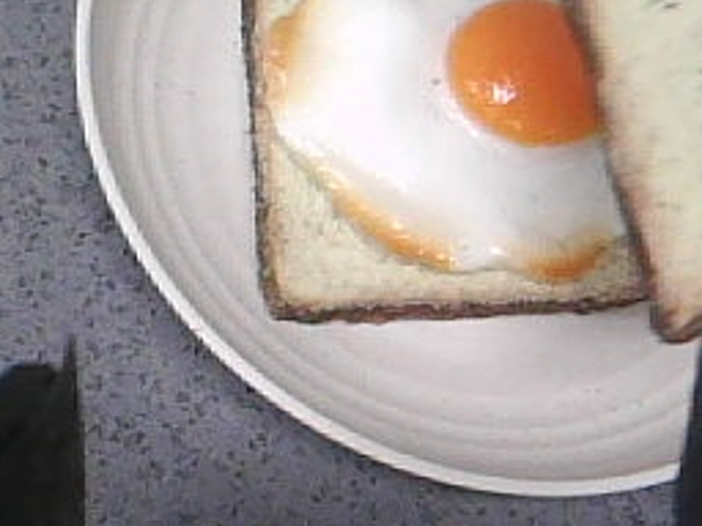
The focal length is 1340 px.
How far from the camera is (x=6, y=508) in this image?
97 mm

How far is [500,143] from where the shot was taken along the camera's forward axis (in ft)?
1.012

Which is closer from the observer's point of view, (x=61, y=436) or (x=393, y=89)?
(x=61, y=436)

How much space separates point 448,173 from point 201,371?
2.76 inches

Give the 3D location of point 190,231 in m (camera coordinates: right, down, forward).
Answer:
(-0.036, -0.007, 0.301)

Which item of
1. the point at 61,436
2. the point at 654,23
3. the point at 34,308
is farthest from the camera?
the point at 34,308

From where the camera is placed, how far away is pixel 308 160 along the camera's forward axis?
11.80 inches

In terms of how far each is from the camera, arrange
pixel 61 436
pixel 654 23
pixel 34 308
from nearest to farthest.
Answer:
pixel 61 436
pixel 654 23
pixel 34 308

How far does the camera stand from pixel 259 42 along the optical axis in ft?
1.015

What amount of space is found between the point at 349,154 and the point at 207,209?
0.116 feet

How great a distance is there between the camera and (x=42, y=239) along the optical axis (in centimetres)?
30.2

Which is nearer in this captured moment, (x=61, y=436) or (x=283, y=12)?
(x=61, y=436)

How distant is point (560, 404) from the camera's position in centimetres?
31.1

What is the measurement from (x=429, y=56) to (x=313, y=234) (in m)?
0.052

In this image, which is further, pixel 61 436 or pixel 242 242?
pixel 242 242

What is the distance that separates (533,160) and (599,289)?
0.109 feet

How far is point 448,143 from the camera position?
1.002ft

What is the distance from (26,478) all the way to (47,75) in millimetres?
229

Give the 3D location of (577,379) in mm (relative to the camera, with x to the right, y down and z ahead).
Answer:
(53, 27, 315)

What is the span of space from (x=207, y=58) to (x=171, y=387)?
8.2 cm

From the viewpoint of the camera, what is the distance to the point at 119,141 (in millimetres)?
294

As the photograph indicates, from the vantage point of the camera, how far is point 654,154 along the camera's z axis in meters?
0.239

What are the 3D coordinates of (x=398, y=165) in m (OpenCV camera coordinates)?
(0.011, -0.022, 0.301)
